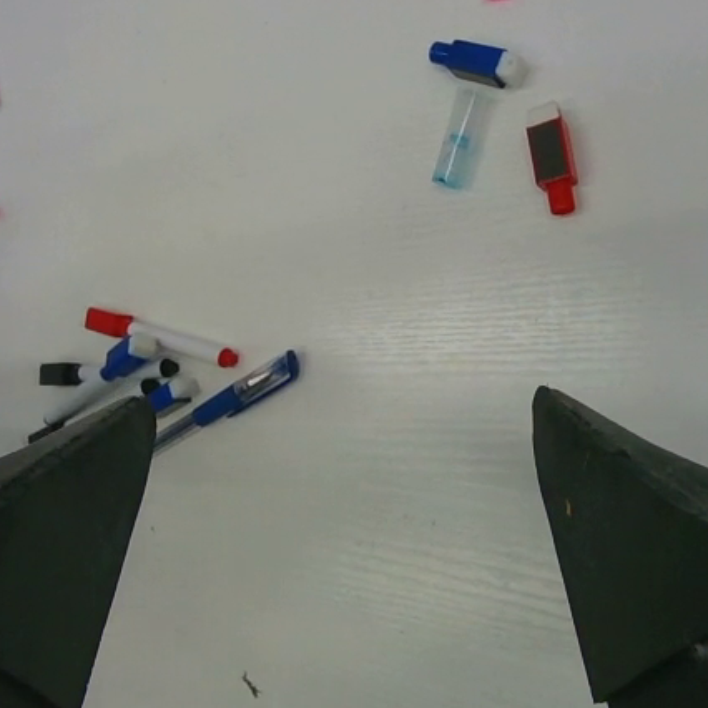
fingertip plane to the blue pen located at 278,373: 9 centimetres
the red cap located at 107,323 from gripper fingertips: 24 centimetres
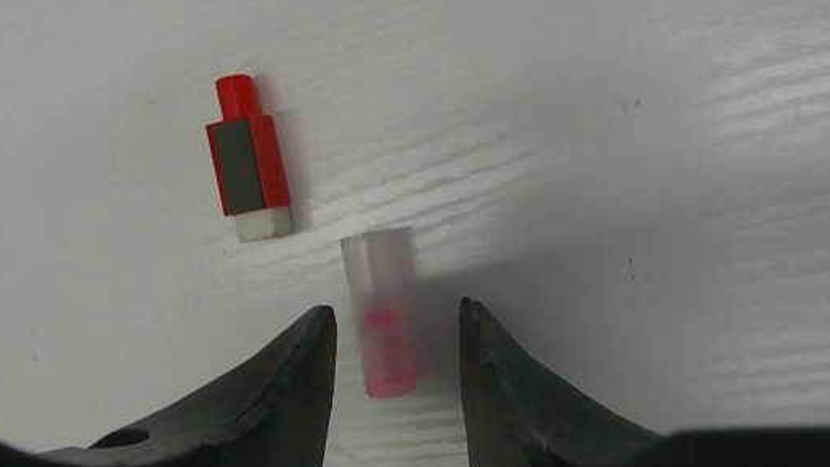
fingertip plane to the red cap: 5 centimetres
